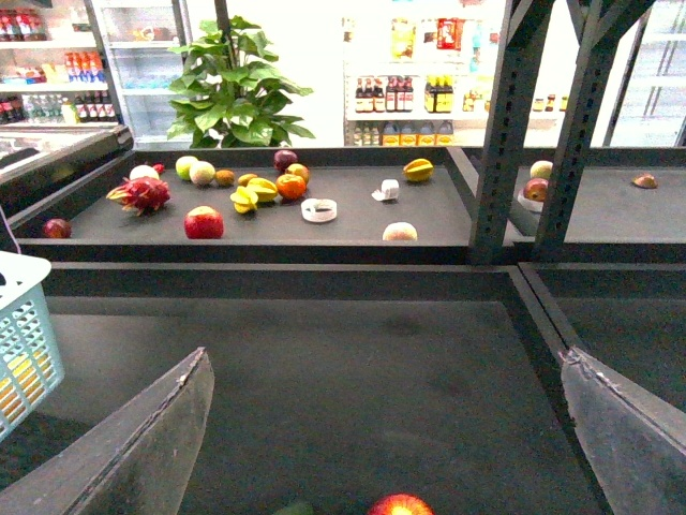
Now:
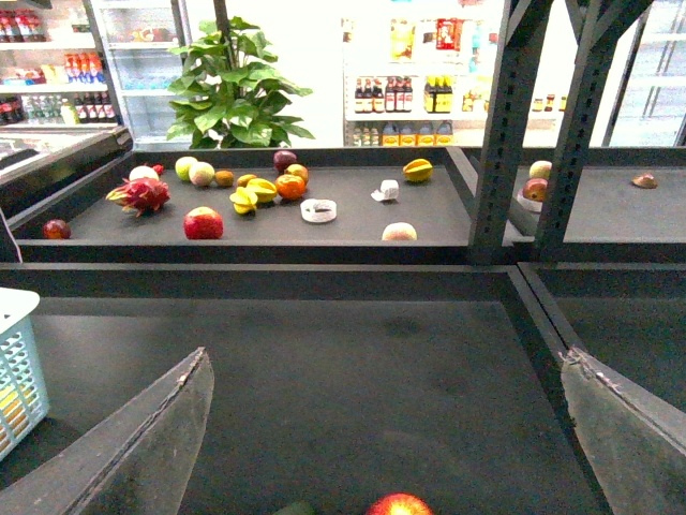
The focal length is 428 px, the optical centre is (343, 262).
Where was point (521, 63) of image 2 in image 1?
[522, 63]
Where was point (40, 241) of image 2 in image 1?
[40, 241]
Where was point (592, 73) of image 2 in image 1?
[593, 73]
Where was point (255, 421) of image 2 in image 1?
[256, 420]
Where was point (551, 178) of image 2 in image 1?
[552, 178]
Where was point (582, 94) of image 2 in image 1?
[583, 95]
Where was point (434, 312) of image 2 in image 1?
[435, 312]
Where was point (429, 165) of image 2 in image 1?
[429, 165]
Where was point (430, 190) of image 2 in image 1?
[430, 190]
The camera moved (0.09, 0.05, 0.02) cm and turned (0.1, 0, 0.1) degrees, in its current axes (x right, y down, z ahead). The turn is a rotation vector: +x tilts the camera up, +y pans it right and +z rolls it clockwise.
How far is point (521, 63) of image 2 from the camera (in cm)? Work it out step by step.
Match in image 1: (522, 63)
Lens distortion: small
With the camera's turn undone = (522, 63) rotated by (-0.1, 0, -0.1) degrees = (522, 64)
Parallax in x = 522 - 521 = 1 px, too small to triangulate
Depth ≈ 68.1 cm
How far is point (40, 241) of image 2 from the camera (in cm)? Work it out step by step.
Match in image 1: (40, 241)
Lens distortion: small
With the camera's turn undone = (40, 241) rotated by (-0.1, 0, -0.1) degrees = (40, 242)
Parallax in y = 242 - 241 = 1 px, too small to triangulate
Depth ≈ 98.5 cm
